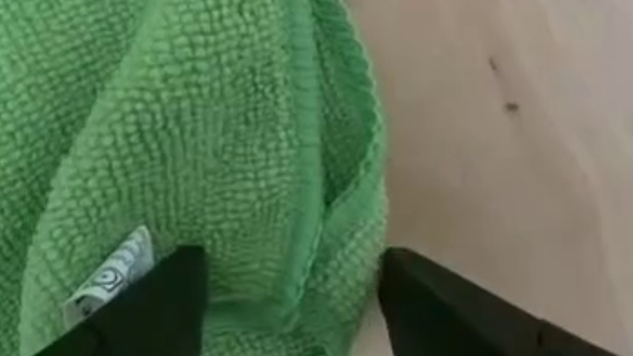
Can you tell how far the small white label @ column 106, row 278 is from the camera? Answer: 9.9cm
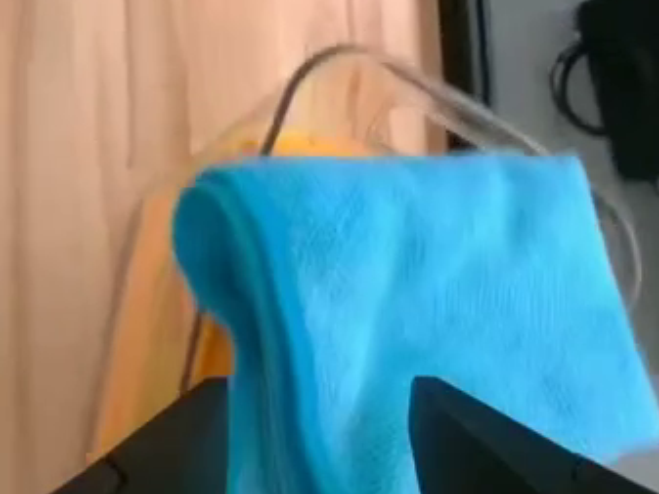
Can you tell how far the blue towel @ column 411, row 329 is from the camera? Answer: 14.5cm
